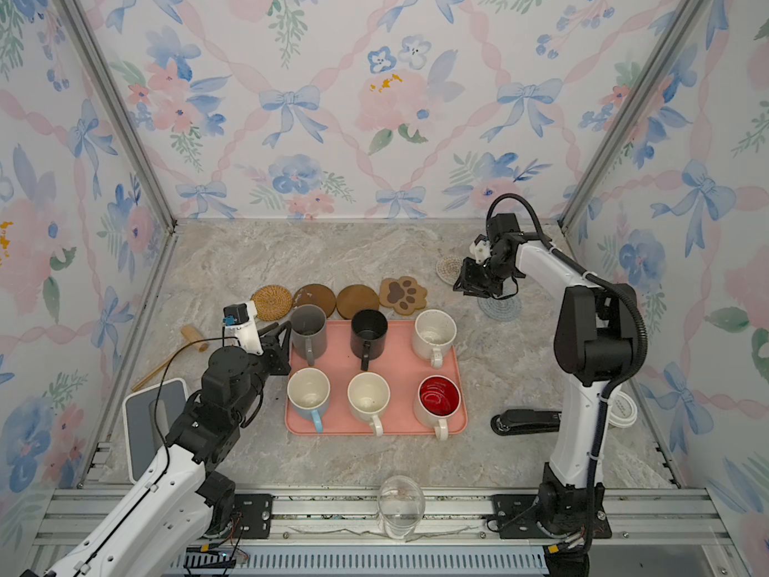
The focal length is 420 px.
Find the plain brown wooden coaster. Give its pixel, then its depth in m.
(351, 299), 1.050 m
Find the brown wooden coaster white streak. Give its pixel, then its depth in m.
(317, 295), 1.058 m
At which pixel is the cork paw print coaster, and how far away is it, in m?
(404, 295), 1.061 m
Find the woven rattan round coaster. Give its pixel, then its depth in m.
(271, 303), 1.042 m
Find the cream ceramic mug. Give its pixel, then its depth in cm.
(368, 394), 88.4 cm
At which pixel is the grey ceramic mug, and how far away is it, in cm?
(308, 322), 90.3 cm
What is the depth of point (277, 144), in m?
1.068
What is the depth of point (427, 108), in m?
1.002
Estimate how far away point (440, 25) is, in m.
0.857
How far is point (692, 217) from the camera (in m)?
0.820
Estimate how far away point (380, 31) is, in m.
0.866
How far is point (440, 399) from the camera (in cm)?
87.4
